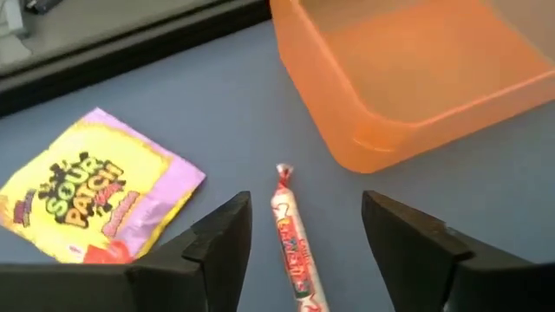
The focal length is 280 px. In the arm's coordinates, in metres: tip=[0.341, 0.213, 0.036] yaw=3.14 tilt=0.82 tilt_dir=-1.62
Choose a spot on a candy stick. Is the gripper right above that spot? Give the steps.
Candy stick: pixel (294, 238)
Where the gripper would land: (298, 225)
Error right in the picture ≈ -0.002 m
Error up in the picture ≈ -0.007 m
Picture right, in the arm's axes = (cos(yaw), sin(yaw)) = (cos(3.14), sin(3.14)) = (-1.000, 0.002)
Picture up, in the arm's axes = (-sin(yaw), cos(yaw)) = (-0.002, -1.000)
Move = error right · picture right + error up · picture up = -0.002 · (-1.000, 0.002) + (-0.007) · (-0.002, -1.000) = (0.002, 0.007) m
Target = tip + move = (0.341, 0.213) + (0.002, 0.007) = (0.343, 0.220) m
Length of the move = √(0.002² + 0.007²) = 0.007 m
Lined up (within 0.02 m)? 0.007 < 0.02, so yes
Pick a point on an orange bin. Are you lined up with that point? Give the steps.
Orange bin: pixel (416, 79)
Where the gripper would land: (298, 225)
Error right in the picture ≈ 0.079 m
Error up in the picture ≈ 0.093 m
Picture right, in the arm's axes = (cos(yaw), sin(yaw)) = (cos(3.14), sin(3.14)) = (-1.000, 0.002)
Picture up, in the arm's axes = (-sin(yaw), cos(yaw)) = (-0.002, -1.000)
Move = error right · picture right + error up · picture up = 0.079 · (-1.000, 0.002) + 0.093 · (-0.002, -1.000) = (-0.079, -0.093) m
Target = tip + move = (0.341, 0.213) + (-0.079, -0.093) = (0.262, 0.120) m
Length of the move = √((-0.079)² + (-0.093)²) = 0.122 m
Lined up (within 0.02 m)? 0.122 ≥ 0.02, so no
